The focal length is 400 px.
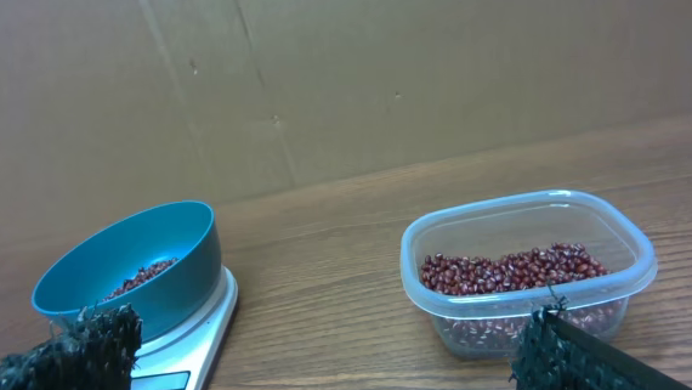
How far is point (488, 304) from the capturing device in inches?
9.62

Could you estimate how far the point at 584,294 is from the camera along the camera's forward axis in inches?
9.24

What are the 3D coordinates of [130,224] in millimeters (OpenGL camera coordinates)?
(-241, -33, -433)

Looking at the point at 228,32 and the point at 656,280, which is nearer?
the point at 656,280

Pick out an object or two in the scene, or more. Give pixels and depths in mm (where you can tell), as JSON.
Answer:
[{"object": "cardboard wall", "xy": [338, 67], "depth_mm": 568}, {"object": "bowl", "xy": [157, 266]}]

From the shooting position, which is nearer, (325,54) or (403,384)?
(403,384)

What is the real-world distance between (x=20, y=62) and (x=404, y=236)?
0.672 meters

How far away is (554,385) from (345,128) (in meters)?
0.543

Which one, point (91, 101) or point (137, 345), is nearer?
point (137, 345)

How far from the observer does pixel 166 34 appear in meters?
0.564

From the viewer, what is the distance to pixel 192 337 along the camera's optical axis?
0.354 m

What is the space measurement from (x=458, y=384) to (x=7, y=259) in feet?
2.669

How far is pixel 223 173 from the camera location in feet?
2.160

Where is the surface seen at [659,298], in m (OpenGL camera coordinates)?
(0.235, -0.077, -0.302)

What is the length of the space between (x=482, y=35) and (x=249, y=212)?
0.425m

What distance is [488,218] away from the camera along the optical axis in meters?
0.336

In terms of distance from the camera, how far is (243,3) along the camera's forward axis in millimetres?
539

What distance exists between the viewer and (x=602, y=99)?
1.823 ft
